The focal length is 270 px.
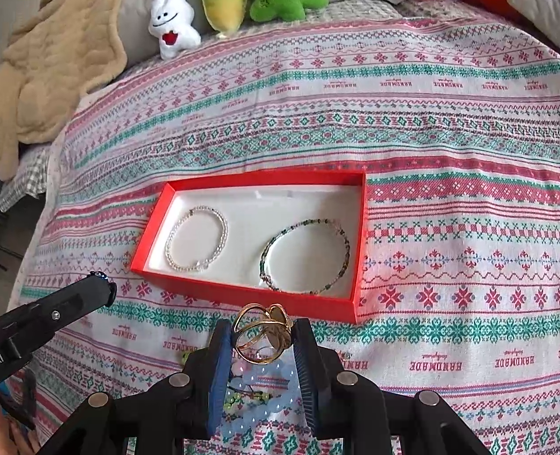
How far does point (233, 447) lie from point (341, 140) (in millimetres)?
293

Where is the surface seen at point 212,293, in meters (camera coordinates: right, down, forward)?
(-0.050, 0.048, 0.194)

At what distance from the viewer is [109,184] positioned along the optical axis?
36.8 cm

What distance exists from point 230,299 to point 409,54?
0.378 m

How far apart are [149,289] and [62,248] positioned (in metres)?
0.216

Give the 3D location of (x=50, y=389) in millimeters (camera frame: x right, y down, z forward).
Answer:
(-319, 214, 226)

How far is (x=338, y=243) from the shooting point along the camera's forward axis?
182 millimetres

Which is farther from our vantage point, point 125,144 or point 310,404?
point 125,144

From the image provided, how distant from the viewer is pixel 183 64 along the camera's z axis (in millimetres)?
417

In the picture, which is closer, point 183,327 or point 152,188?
point 183,327

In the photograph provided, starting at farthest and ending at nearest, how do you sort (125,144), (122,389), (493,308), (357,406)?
(125,144)
(122,389)
(493,308)
(357,406)

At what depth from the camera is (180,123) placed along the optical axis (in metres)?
0.389

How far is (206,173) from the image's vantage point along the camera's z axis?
1.013ft

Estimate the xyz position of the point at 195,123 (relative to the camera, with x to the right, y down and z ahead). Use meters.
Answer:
(-0.118, -0.152, 0.360)

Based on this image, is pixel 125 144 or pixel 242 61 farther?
pixel 125 144

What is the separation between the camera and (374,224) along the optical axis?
0.226 metres

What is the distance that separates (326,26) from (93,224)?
0.469 m

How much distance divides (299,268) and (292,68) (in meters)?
0.292

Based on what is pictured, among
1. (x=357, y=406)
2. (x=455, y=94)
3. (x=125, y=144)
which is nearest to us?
(x=357, y=406)

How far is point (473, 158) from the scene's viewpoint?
21.4cm

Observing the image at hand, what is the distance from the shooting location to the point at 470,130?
23.6 centimetres

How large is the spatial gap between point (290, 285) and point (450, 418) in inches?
5.30

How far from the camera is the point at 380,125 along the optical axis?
10.64 inches
